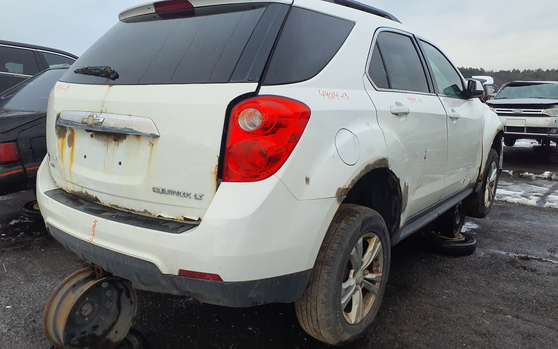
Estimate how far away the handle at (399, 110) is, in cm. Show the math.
Opposite edges: (390, 110), (409, 110)
True size ≈ 10.0 cm
Size in pixels = 409 - 390 = 19 px
Focal length ≈ 410 px
Distance = focal length × true size / size in pixels = 410 × 10.0 / 19 = 215.8 cm
